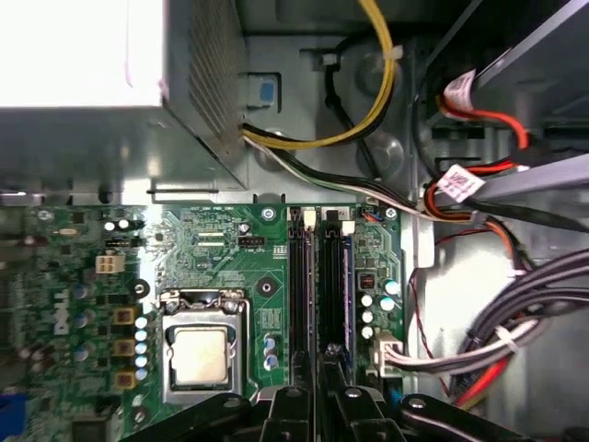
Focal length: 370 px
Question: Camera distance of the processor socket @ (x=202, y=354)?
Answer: Approximately 0.209 metres.

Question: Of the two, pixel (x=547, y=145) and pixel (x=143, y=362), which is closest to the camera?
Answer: The nearer one is pixel (x=547, y=145).

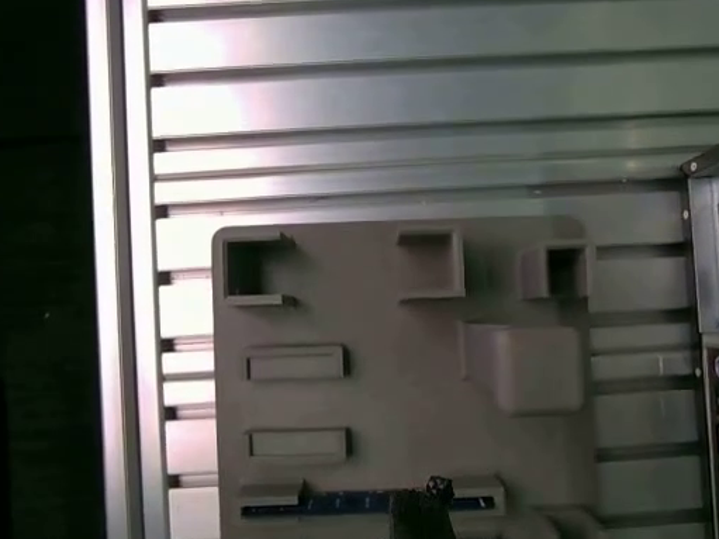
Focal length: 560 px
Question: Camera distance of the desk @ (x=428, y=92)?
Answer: Approximately 0.336 metres.

